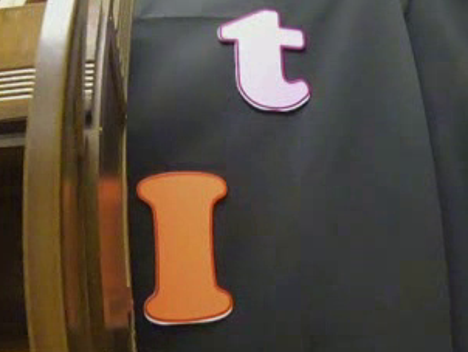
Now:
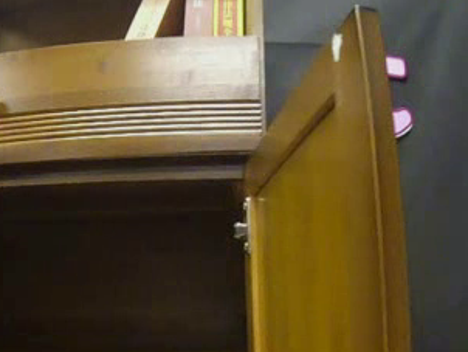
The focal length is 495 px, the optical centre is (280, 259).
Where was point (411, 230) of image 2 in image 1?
[305, 205]
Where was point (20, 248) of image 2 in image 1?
out of view
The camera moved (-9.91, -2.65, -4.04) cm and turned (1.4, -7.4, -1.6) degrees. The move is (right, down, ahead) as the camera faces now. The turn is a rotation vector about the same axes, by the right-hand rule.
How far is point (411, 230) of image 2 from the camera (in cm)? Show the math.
Same point in image 1: (305, 205)
Lens distortion: too large to triangulate
Depth ≈ 106.7 cm
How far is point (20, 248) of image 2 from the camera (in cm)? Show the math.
Same point in image 1: out of view, so can't triangulate
Depth ≈ 81.2 cm
